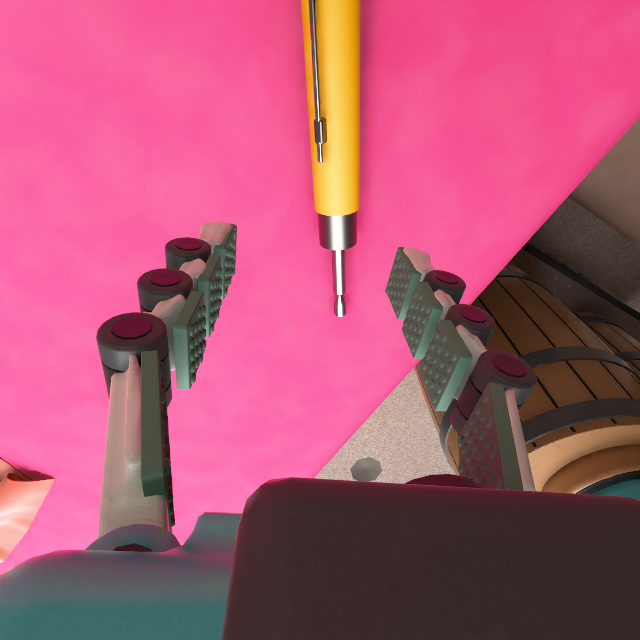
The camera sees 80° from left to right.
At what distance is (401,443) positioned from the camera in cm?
172.0

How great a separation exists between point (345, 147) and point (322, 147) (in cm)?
1.6

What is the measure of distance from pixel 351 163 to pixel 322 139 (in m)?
0.028

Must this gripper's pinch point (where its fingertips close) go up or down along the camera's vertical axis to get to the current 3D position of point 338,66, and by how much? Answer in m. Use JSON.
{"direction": "up", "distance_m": 0.140}

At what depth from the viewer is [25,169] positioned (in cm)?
28.9

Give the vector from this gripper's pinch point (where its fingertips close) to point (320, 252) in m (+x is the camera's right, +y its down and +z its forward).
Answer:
(0.002, -0.044, 0.190)

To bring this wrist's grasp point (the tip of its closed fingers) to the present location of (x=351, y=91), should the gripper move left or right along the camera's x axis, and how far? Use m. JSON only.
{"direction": "right", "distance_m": 0.022}

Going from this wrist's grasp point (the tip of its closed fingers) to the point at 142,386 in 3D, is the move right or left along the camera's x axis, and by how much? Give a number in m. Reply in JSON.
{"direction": "left", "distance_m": 0.034}

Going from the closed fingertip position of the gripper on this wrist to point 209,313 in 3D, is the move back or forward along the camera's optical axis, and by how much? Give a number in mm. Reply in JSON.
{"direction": "back", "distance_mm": 29}

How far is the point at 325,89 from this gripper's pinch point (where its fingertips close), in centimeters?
16.1

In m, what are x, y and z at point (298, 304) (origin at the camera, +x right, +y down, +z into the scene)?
(-0.021, -0.015, 0.369)

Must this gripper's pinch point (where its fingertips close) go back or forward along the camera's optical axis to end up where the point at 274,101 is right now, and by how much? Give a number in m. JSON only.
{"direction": "forward", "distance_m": 0.122}

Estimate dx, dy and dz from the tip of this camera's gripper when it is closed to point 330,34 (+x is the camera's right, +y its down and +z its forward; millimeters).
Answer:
(8, -153, 77)

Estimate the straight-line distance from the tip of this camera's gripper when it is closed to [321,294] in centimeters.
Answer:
21.5

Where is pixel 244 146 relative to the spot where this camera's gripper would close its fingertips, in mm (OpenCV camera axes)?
(-56, -114, 138)

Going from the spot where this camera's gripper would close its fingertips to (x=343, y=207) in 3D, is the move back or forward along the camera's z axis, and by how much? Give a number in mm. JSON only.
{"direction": "forward", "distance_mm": 140}

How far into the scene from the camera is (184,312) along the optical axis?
0.321ft

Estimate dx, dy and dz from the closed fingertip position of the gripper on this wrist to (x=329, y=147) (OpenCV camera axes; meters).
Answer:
(0.008, -0.103, 0.115)

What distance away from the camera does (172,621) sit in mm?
34

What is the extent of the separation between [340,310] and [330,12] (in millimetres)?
220
